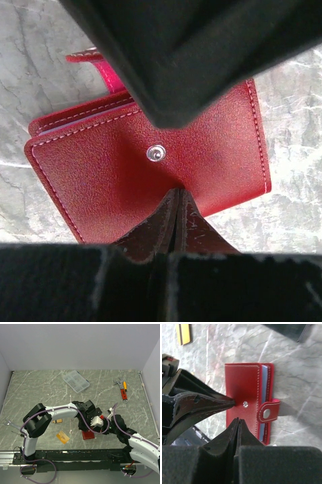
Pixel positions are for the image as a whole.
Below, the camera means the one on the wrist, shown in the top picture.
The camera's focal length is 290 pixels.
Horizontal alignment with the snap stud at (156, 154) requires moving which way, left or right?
Easy: left.
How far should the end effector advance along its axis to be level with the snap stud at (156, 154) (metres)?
0.007 metres.
